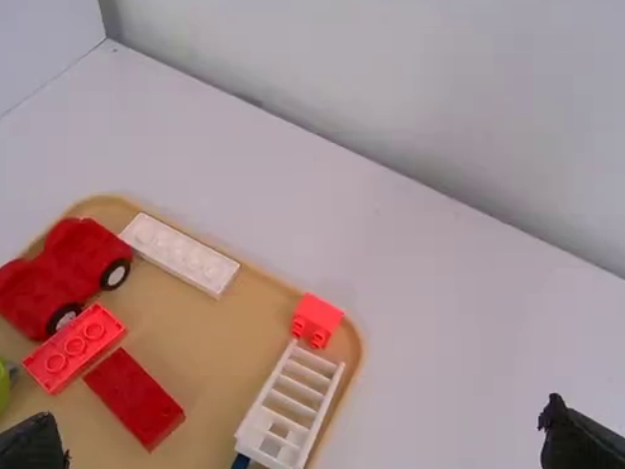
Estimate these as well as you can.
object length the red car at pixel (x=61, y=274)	9.4cm
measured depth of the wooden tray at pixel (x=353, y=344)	37.8cm
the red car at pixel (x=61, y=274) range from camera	35.4cm
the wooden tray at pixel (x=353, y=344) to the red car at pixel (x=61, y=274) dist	22.1cm
